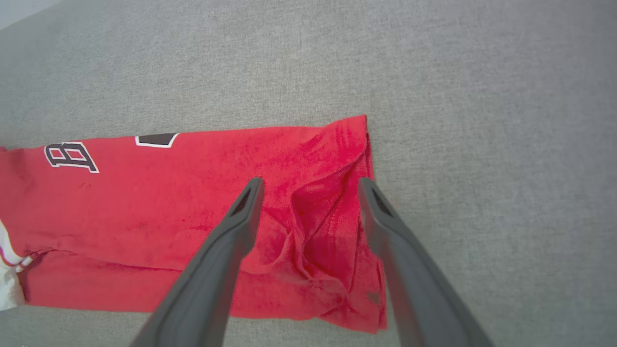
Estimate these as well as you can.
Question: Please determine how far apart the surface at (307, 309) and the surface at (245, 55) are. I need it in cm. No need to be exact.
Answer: approximately 21 centimetres

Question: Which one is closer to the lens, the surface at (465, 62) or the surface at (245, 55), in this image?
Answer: the surface at (465, 62)

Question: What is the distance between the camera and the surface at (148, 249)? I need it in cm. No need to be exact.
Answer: approximately 18 centimetres

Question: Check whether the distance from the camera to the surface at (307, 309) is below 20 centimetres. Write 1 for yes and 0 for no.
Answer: 1

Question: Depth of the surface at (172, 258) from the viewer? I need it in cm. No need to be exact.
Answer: approximately 17 centimetres

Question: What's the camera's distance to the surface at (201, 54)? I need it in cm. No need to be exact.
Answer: approximately 22 centimetres

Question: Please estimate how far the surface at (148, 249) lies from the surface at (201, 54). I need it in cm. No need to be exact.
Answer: approximately 18 centimetres

